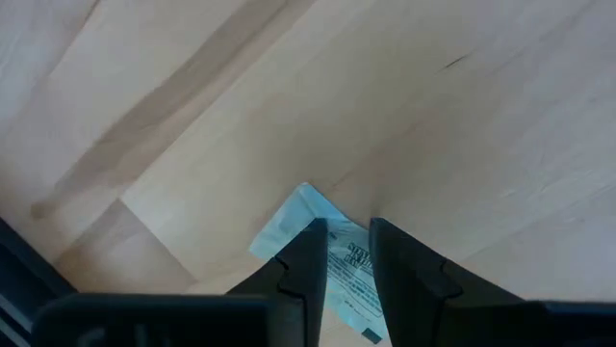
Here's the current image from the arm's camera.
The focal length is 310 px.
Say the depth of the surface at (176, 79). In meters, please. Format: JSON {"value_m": 0.111}
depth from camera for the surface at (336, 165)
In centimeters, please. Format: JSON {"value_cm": 10.8}
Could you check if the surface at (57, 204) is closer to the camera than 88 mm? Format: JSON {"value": false}
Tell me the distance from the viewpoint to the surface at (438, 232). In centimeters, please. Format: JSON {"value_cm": 10.8}
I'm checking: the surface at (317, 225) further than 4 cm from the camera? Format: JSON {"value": true}
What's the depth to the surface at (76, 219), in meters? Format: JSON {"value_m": 0.137}
